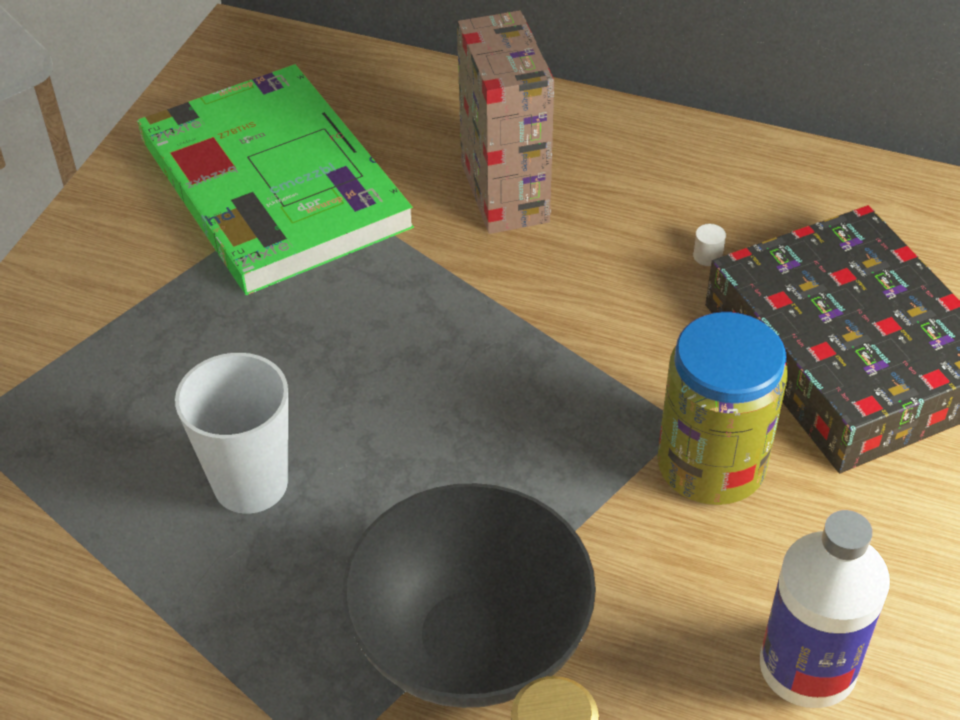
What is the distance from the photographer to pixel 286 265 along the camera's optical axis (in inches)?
52.12

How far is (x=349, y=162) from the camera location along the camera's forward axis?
4.587ft

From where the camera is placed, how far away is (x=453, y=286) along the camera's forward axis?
132.3 cm

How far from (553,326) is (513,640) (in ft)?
1.045

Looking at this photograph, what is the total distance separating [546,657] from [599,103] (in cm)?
65.0

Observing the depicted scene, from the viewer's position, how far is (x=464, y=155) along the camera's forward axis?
1.408m

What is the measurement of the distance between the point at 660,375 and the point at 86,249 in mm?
539

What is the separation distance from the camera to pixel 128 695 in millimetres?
1056

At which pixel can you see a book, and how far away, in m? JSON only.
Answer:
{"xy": [274, 177], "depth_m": 1.385}

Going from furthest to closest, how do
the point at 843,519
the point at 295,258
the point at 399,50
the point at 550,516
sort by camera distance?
the point at 399,50
the point at 295,258
the point at 550,516
the point at 843,519

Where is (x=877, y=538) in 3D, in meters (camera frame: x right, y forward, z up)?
(0.306, 1.137, -0.137)

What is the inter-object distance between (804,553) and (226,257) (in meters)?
0.610

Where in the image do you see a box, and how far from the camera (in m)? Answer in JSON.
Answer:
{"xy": [852, 333], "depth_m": 1.202}

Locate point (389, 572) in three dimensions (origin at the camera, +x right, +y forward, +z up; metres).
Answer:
(-0.067, 1.088, -0.156)

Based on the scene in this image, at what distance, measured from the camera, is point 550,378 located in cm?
124.9

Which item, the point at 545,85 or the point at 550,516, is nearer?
the point at 550,516

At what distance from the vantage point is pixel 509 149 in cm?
129.8

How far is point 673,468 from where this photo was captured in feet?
3.763

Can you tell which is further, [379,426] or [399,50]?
[399,50]
